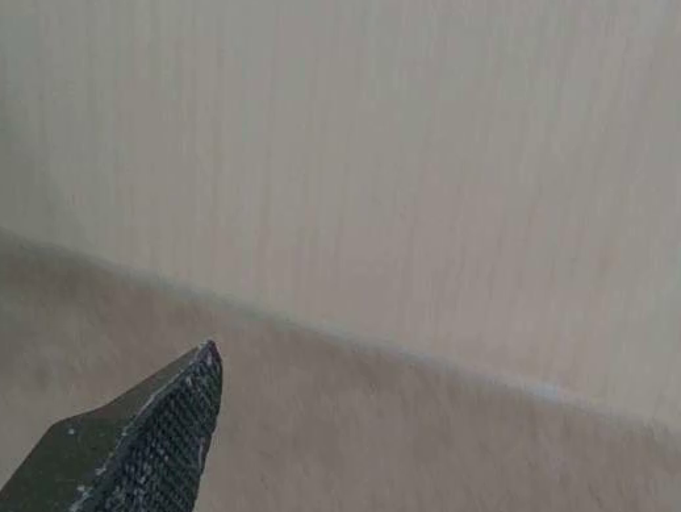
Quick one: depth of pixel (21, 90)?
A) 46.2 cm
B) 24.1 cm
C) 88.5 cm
C)
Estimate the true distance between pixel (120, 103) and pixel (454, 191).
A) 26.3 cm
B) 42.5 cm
B)
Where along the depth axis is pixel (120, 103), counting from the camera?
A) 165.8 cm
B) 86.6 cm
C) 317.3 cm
B)
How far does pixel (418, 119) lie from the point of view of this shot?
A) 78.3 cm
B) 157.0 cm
A)
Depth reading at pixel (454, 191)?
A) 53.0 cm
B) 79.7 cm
B)
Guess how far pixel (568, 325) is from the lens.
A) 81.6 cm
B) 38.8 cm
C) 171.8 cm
A)
